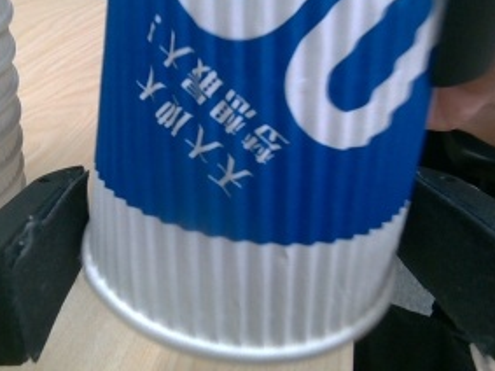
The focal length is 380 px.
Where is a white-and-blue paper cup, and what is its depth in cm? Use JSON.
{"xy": [268, 88], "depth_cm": 5.0}
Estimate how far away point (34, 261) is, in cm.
6.8
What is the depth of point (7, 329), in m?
0.07
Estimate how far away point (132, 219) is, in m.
0.06
